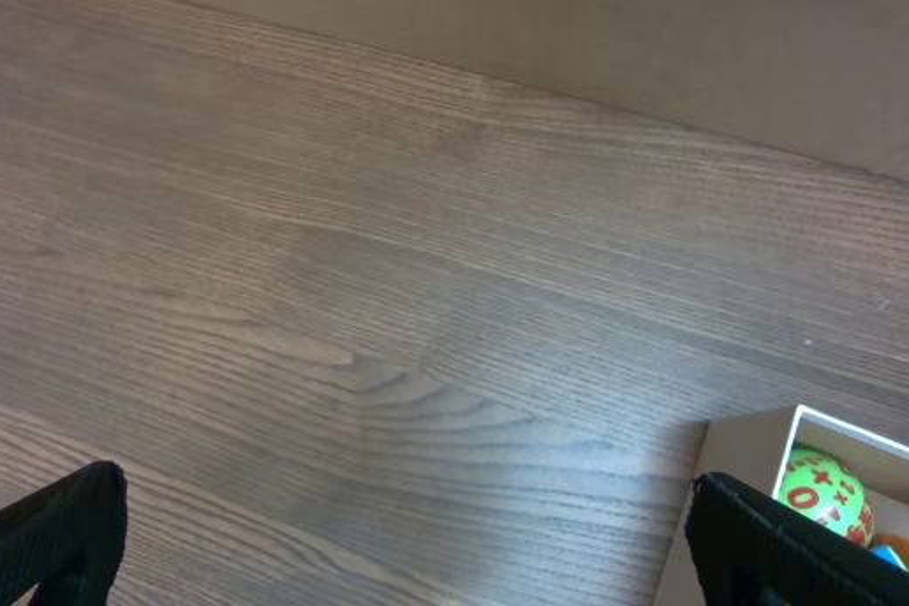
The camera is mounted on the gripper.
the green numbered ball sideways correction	right by 223 millimeters
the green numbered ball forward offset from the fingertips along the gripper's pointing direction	160 millimeters
